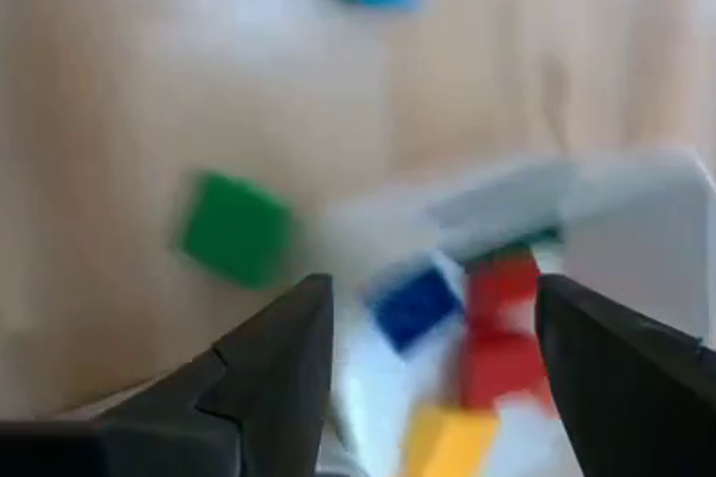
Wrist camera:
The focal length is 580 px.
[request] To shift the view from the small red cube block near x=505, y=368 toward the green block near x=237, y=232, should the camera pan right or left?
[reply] Left.
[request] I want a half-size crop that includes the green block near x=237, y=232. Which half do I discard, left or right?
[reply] Right.
